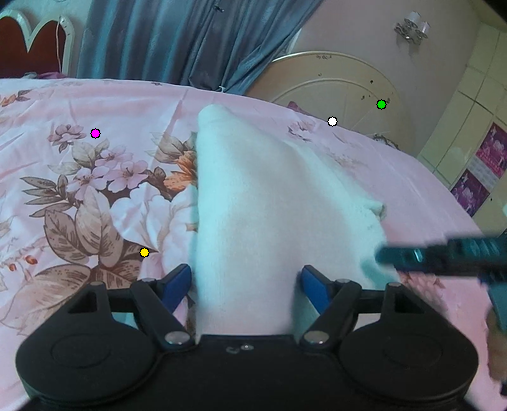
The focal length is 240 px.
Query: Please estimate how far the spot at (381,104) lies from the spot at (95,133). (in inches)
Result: 83.2
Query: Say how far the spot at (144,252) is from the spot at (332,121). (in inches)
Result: 74.3
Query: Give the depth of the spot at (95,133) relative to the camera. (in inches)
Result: 9.0
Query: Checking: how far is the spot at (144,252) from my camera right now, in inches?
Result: 5.8
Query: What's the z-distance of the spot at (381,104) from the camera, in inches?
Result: 64.2
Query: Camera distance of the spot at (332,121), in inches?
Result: 66.9
